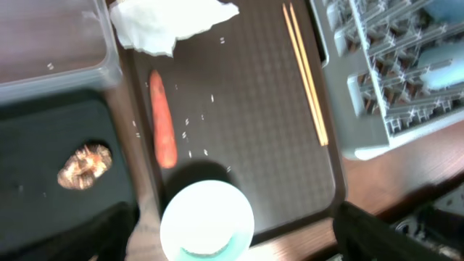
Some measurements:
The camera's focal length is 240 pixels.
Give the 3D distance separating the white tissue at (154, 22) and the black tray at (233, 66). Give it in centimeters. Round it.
Approx. 13 centimeters
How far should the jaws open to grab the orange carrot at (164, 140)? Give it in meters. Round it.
Approx. 0.02 meters
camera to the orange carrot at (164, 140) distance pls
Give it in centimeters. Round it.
Approx. 31 centimeters
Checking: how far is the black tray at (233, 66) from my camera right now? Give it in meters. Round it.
Approx. 0.37 meters
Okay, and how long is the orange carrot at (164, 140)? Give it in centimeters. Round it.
Approx. 14 centimeters
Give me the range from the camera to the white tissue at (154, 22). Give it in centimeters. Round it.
Approx. 31 centimeters
